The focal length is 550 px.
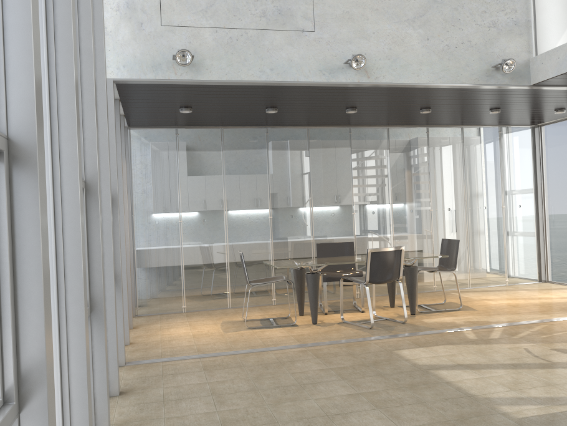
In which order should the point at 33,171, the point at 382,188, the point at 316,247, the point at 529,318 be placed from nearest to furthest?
the point at 33,171
the point at 529,318
the point at 316,247
the point at 382,188

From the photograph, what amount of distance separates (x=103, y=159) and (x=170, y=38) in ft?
5.42

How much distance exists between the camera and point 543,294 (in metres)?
8.21

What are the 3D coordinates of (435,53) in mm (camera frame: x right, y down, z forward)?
(1655, -1726, 5977)

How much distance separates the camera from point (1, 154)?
1.59 metres

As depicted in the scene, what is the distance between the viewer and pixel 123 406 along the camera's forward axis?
406 cm

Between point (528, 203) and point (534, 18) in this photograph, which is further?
point (528, 203)

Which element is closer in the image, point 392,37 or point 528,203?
point 392,37

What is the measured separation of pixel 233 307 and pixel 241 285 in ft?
1.15

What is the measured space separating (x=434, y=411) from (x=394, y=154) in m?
5.72

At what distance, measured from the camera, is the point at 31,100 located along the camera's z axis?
165cm

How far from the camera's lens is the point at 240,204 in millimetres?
8263

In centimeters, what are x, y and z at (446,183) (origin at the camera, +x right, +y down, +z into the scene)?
(267, -49, 902)

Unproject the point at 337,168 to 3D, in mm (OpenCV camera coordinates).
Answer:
(841, -689, 8596)

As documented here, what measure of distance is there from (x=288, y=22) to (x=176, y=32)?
44.3 inches

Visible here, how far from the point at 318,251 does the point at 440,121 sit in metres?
2.86

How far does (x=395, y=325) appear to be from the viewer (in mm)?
6468

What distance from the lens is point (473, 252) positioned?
30.0 feet

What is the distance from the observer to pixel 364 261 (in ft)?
22.3

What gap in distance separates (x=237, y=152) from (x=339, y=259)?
236 centimetres

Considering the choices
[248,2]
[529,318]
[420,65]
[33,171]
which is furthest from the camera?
[529,318]

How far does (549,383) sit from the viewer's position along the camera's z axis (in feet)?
13.4
